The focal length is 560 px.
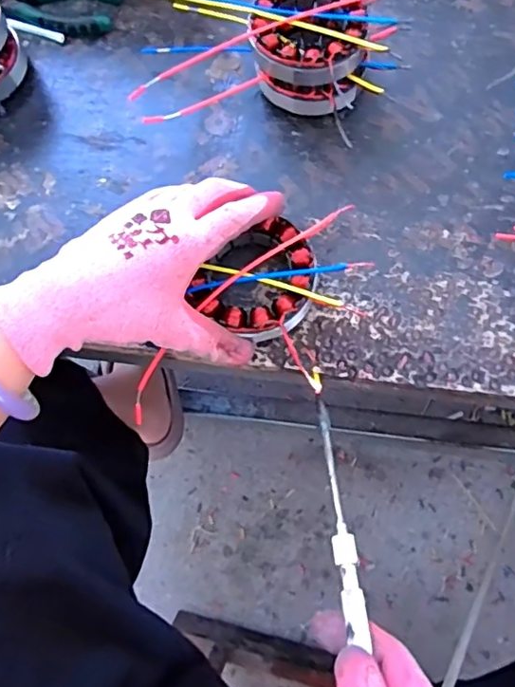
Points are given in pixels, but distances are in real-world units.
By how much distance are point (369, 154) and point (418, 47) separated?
0.116 meters

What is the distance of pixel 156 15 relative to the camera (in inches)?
18.19

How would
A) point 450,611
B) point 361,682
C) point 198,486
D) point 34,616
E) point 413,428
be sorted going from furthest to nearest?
point 198,486 → point 450,611 → point 413,428 → point 34,616 → point 361,682

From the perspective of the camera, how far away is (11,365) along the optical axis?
30.6 centimetres

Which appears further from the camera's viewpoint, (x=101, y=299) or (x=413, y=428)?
(x=413, y=428)

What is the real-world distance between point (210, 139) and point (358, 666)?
13.68 inches

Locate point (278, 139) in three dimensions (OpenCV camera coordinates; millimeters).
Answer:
(17, -161, 420)

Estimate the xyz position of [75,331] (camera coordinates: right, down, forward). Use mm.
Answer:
(-95, -9, 301)

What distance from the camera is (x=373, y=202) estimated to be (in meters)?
0.401

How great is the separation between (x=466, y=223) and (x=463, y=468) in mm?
582

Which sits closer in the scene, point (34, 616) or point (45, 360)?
point (45, 360)

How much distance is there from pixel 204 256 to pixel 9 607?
8.92 inches

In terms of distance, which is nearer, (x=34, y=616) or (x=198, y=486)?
(x=34, y=616)

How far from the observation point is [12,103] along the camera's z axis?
445 millimetres

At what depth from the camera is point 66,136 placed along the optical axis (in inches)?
17.05

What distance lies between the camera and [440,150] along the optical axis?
1.333ft

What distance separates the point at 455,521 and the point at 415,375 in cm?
58.0

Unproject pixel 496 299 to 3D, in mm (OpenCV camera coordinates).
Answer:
(162, -32, 373)

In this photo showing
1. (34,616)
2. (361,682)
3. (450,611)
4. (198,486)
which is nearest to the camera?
(361,682)

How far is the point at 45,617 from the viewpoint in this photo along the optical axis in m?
0.368

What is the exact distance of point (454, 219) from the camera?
391 millimetres

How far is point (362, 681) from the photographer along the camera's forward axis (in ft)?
0.916

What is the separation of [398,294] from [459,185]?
10.0cm
